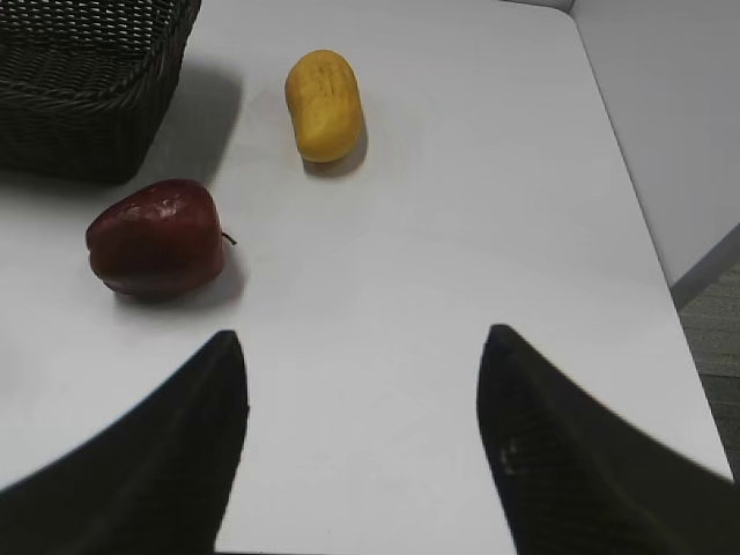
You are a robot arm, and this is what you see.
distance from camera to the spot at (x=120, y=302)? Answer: 38.1 centimeters.
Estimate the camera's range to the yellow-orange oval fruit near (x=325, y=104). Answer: 45.3 centimeters.
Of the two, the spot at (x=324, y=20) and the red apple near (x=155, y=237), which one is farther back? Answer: The spot at (x=324, y=20).
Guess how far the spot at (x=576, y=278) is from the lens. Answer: 42.5 centimeters.
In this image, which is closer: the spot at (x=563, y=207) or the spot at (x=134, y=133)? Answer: The spot at (x=134, y=133).
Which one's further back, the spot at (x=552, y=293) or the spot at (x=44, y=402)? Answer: The spot at (x=552, y=293).
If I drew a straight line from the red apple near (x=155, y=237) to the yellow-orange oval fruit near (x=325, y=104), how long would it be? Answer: 18.3 centimeters.
